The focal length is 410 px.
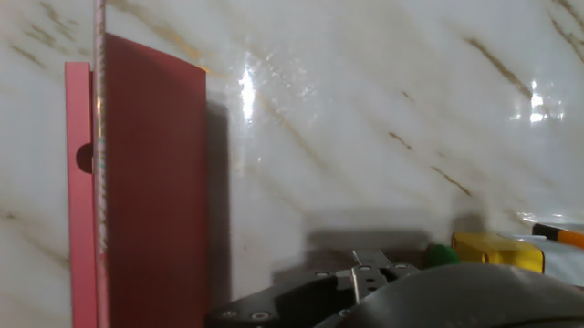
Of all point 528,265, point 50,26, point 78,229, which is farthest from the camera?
point 50,26

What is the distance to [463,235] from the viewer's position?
31.8cm

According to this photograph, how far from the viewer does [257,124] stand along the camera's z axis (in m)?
0.326

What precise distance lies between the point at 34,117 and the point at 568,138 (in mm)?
422

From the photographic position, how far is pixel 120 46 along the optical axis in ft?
0.763

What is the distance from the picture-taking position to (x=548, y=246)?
10.80 inches

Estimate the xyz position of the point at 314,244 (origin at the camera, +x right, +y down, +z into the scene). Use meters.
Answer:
(0.013, 0.063, 0.329)

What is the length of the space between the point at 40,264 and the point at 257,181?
0.587ft

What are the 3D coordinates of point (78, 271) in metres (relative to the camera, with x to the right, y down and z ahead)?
(-0.156, 0.075, 0.295)

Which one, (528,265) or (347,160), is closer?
(528,265)

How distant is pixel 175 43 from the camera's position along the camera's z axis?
32.2 cm

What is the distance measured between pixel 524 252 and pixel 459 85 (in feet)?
0.456

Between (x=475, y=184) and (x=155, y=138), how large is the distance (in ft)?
0.808

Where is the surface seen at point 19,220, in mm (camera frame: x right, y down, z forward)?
(-214, 43, 319)

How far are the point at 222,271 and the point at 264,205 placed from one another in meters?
0.061

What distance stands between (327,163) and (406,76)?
94 mm

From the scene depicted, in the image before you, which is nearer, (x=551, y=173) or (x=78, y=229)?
(x=78, y=229)

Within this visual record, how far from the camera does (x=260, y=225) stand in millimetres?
327

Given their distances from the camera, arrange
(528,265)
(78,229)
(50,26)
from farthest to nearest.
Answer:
(50,26) > (78,229) > (528,265)

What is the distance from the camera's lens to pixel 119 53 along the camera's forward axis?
0.232 m

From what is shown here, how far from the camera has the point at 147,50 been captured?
25.4 centimetres

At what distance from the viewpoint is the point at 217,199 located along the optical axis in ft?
1.067

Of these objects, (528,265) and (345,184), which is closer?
(528,265)
